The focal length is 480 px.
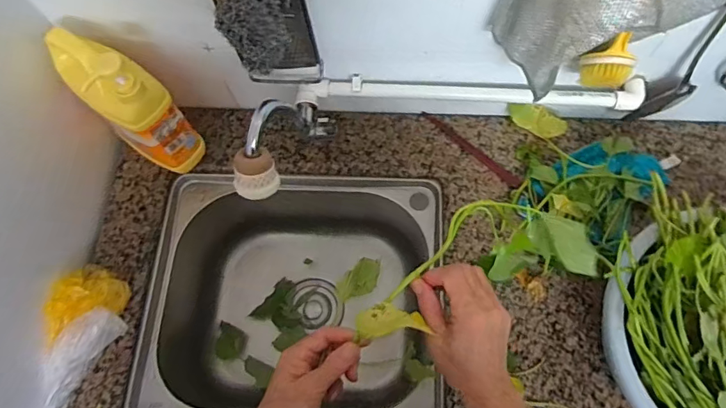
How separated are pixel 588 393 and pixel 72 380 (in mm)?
659

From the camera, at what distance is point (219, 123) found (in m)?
0.763

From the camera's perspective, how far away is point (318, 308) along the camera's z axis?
86.1cm

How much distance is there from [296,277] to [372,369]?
0.212 meters

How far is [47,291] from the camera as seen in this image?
2.040ft

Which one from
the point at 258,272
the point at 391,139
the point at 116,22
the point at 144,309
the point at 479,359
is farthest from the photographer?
the point at 258,272

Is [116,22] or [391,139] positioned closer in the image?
[116,22]

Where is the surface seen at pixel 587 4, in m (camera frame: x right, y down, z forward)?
(0.219, -0.195, 0.451)

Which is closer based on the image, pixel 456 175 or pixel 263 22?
pixel 263 22

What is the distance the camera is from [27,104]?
61.8 centimetres

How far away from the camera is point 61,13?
590 millimetres

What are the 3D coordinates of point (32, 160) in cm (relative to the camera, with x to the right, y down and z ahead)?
(-41.8, -5.5, 62.8)

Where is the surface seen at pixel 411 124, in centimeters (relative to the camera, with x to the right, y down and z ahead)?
(8.0, -12.9, 76.7)

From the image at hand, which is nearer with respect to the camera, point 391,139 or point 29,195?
point 29,195

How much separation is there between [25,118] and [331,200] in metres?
0.448

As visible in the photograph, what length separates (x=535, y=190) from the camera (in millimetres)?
692

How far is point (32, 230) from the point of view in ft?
2.035

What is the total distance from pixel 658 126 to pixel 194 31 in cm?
71.7

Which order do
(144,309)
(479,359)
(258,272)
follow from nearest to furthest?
(479,359), (144,309), (258,272)

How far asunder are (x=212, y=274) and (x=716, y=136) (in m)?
0.854

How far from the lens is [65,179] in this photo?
26.29 inches

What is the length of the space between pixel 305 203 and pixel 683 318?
59.4 cm

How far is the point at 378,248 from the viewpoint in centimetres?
85.0
